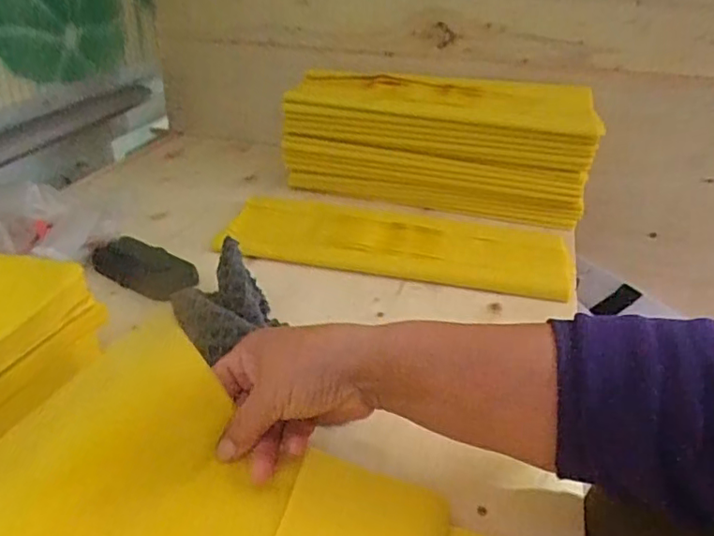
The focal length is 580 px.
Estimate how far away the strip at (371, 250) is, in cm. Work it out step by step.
Edges: (232, 219), (574, 270)
Actual size ≈ 37.1 cm
Size in the image = √((574 - 232)² + (270 - 219)²) = 346 px
Depth = focal length × actual size / size in the image = 580 × 37.1 / 346 = 62.2 cm
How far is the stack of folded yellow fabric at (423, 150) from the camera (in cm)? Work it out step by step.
Edges: (282, 132), (595, 156)
Actual size ≈ 38.7 cm
Size in the image = √((595 - 282)² + (156 - 132)²) = 314 px
Depth = focal length × actual size / size in the image = 580 × 38.7 / 314 = 71.5 cm
